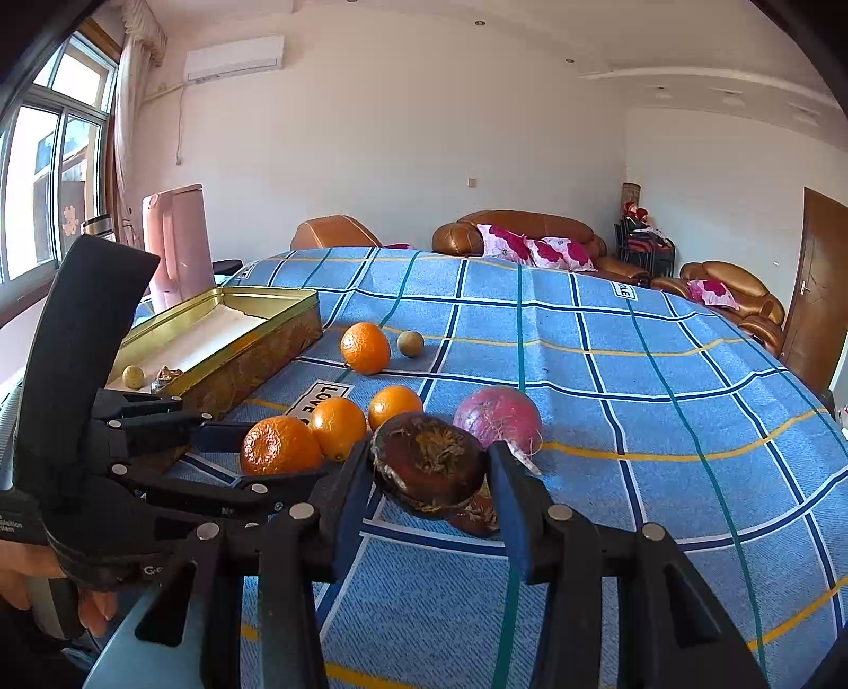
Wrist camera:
What does the dark brown chestnut-like fruit measure across, in centimetres?
=> 3.9
